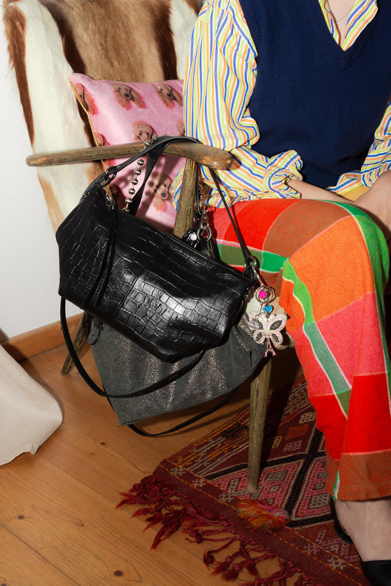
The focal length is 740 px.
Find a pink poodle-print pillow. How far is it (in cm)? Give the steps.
Position in the image: (135, 126)
Edge pixels: (116, 81), (172, 228)
Apparent span = sqrt((172 - 116)^2 + (228 - 81)^2) = 157 px
Actual span ≈ 30.8 cm
Depth = focal length * actual span / apparent span = 740 * 30.8 / 157 = 145.2 cm
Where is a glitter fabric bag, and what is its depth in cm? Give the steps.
Position in the image: (152, 373)
Edge pixels: (101, 377), (259, 361)
Apparent span = sqrt((259 - 101)^2 + (377 - 361)^2) = 159 px
Actual span ≈ 26.5 cm
Depth = focal length * actual span / apparent span = 740 * 26.5 / 159 = 123.3 cm
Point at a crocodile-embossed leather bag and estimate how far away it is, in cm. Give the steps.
Position in the image: (147, 274)
Edge pixels: (73, 210), (226, 338)
Apparent span = sqrt((226 - 73)^2 + (338 - 210)^2) = 199 px
Actual span ≈ 30.3 cm
Depth = focal length * actual span / apparent span = 740 * 30.3 / 199 = 112.7 cm
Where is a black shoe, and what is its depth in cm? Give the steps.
Position in the image: (338, 525)
Edge pixels: (330, 499), (388, 585)
Apparent span = sqrt((388 - 330)^2 + (585 - 499)^2) = 104 px
Actual span ≈ 17.0 cm
Depth = focal length * actual span / apparent span = 740 * 17.0 / 104 = 121.0 cm
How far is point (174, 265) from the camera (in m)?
1.119
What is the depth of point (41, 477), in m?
1.376
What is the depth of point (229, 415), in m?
1.579
